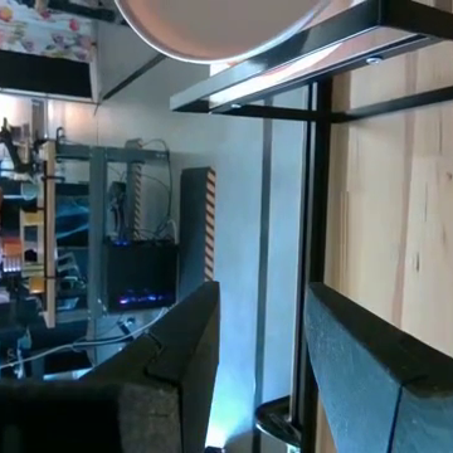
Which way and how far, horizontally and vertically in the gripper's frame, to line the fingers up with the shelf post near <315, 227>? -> The sideways and vertical offset from the gripper's axis to the shelf post near <315, 227> is 7.6 centimetres to the right and 8.6 centimetres down.
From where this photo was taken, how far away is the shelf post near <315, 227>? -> Relative to the camera, the shelf post near <315, 227> sits at a depth of 42.2 centimetres.
